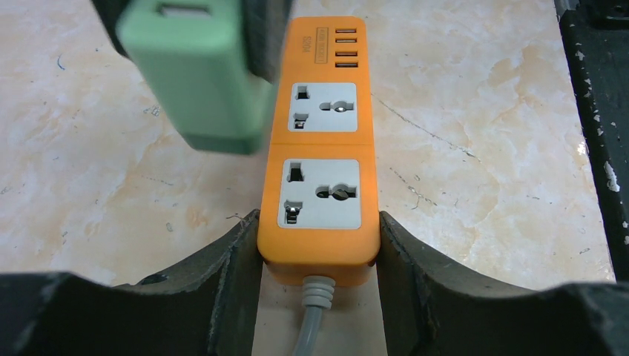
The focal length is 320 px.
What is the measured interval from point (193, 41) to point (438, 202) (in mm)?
143

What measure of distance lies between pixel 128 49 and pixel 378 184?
0.14m

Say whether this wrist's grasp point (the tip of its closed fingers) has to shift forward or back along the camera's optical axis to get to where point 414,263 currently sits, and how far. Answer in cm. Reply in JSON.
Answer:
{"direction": "back", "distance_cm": 6.2}

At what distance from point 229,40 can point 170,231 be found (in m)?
0.13

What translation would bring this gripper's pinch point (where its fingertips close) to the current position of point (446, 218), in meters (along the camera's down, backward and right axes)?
(0.002, -0.017, 0.066)

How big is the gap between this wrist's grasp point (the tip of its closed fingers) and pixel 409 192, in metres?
0.06

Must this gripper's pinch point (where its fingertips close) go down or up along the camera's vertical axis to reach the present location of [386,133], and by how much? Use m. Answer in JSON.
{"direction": "up", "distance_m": 0.046}

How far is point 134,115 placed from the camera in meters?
0.21

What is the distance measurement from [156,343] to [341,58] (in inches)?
6.44

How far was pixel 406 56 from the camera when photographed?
0.23 meters

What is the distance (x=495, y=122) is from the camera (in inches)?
7.62

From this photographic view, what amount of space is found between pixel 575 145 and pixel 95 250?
0.27m

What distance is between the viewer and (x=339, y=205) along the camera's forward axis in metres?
0.13

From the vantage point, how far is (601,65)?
8.20 inches

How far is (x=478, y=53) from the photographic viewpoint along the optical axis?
22.2 centimetres

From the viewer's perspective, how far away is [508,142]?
186 millimetres

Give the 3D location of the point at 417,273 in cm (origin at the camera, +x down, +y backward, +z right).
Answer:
(2.5, -8.3, 2.6)

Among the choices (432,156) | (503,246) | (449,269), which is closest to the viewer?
(449,269)

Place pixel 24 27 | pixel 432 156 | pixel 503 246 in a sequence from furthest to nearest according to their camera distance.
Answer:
pixel 24 27 > pixel 432 156 > pixel 503 246

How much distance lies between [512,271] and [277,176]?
0.12m

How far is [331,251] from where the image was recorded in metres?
0.12

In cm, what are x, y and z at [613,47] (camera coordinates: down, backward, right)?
(-8.9, -21.5, 19.9)

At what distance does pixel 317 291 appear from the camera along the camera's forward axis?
0.416ft

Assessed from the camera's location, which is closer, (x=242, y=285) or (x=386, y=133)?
(x=242, y=285)

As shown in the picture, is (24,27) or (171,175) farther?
(24,27)

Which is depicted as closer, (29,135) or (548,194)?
(548,194)

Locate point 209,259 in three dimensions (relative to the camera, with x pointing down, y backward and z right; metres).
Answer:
(0.023, -0.090, -0.031)
